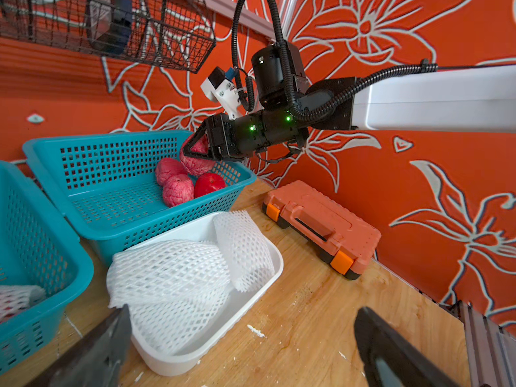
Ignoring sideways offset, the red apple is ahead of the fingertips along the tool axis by forty centimetres.
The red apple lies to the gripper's left.
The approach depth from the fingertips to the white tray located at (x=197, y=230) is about twenty-six centimetres.
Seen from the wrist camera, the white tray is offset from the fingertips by eight centimetres left.
